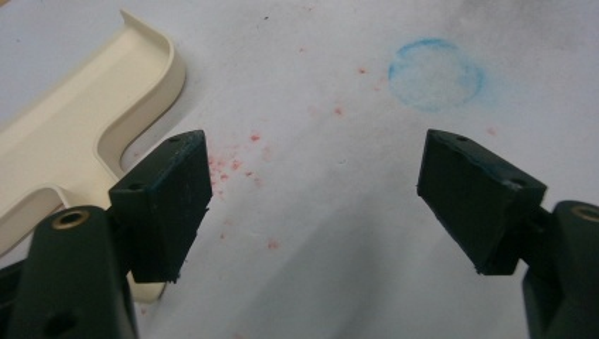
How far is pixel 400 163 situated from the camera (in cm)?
13.9

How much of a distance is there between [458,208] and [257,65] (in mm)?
144

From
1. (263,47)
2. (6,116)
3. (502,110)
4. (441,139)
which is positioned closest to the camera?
(441,139)

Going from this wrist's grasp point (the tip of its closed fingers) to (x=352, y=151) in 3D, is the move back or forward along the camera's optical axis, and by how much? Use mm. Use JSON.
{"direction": "forward", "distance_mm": 39}

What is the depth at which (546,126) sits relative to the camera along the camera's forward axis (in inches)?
5.22

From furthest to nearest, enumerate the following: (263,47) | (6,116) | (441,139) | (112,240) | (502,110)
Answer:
(6,116) → (263,47) → (502,110) → (441,139) → (112,240)

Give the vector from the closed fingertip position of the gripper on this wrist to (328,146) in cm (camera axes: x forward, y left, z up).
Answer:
(4.2, -0.9, 0.7)

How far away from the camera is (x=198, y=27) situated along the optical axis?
0.715 ft

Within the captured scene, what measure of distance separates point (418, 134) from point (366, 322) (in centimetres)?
8.5

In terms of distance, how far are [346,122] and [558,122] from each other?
92 millimetres

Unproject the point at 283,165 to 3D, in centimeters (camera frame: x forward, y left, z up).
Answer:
(15.0, 0.8, 0.2)

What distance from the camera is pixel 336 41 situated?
0.599 feet

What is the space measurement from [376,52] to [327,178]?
0.08 metres

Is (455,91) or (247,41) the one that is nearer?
(455,91)

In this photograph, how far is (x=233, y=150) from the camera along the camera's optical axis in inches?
6.33

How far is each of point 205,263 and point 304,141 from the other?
73 millimetres

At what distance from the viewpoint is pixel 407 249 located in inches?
4.77

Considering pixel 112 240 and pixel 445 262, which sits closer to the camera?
pixel 112 240

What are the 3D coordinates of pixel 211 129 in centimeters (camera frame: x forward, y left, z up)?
(17.1, 4.9, 2.3)

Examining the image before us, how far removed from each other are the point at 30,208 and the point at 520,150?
232 millimetres

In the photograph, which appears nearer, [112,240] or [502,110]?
[112,240]

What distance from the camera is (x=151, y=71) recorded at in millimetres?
202

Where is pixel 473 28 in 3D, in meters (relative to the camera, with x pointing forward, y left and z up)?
(0.166, -0.095, 0.077)

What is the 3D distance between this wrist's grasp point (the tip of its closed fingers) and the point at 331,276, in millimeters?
50

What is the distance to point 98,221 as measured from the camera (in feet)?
0.23

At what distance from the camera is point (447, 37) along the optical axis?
167 millimetres

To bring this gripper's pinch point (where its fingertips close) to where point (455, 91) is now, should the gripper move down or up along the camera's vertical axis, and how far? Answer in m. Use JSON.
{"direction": "up", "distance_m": 0.034}
